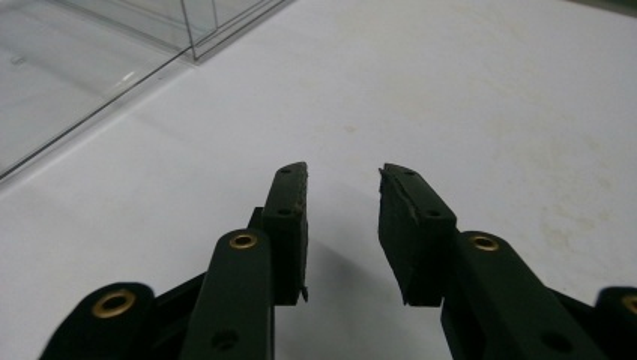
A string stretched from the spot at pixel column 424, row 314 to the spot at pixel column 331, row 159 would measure 0.08 m.
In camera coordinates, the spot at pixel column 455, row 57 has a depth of 0.23 m.
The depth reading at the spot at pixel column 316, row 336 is 0.11 m.
